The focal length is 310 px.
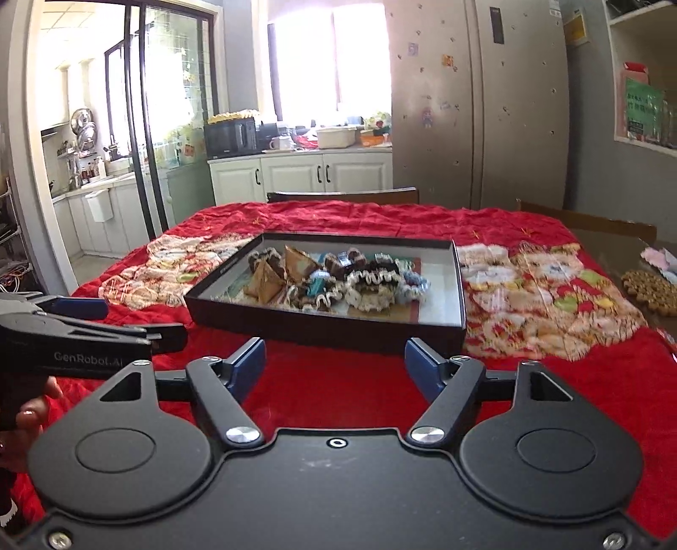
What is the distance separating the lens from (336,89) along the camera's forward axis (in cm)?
208.5

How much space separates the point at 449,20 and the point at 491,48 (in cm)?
23.2

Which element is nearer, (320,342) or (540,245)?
(320,342)

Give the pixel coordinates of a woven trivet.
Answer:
[650, 292]

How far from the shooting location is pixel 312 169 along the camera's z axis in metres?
1.928

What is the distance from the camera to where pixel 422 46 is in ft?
3.762

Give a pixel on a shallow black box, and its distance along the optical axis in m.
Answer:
(322, 328), 0.305 m

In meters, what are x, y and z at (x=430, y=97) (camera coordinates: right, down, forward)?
(0.428, -0.774, 1.253)

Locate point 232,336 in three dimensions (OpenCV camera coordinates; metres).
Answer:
(-0.118, 0.079, 0.340)

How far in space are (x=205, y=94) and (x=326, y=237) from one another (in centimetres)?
231.0

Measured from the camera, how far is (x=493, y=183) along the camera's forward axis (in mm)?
1336

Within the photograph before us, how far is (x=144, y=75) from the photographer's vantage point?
141.1 cm

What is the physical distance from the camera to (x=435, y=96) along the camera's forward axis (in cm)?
124.3

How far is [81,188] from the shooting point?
2.448 m

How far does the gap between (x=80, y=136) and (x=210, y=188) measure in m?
2.275

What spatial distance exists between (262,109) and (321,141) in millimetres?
687

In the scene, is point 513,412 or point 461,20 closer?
point 513,412

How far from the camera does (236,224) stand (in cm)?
68.9

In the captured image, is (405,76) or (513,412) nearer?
(513,412)
